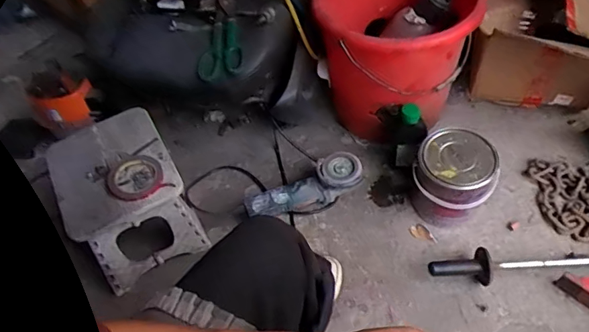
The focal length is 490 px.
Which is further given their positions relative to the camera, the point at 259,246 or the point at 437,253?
the point at 437,253

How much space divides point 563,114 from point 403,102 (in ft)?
1.620

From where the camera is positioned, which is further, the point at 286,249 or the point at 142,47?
the point at 142,47

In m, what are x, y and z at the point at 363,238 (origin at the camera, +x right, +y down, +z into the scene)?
(0.162, 0.169, 1.134)

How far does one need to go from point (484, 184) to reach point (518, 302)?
25.2cm

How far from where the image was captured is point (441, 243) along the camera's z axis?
1.107 metres

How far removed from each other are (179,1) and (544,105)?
1.015 metres

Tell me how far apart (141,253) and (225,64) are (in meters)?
0.498

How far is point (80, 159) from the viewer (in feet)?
3.337

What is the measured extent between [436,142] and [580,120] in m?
0.516

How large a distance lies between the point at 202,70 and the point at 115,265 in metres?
0.468

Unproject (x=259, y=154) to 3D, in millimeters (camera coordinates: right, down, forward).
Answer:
(-97, -31, 1332)

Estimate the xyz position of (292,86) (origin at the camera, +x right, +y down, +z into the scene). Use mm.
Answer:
(-4, -194, 1196)

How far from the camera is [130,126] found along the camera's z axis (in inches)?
42.24

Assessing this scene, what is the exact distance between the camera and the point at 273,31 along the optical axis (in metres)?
1.167

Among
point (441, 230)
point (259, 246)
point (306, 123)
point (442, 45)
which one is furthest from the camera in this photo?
point (306, 123)

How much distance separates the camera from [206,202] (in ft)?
4.091

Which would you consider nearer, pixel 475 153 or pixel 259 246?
pixel 259 246

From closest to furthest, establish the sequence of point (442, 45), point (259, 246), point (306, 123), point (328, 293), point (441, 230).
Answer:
point (259, 246) < point (328, 293) < point (442, 45) < point (441, 230) < point (306, 123)

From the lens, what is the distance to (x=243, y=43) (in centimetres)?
113.2

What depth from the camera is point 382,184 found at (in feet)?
4.057

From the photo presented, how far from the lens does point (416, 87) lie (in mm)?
1157

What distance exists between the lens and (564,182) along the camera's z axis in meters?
1.177
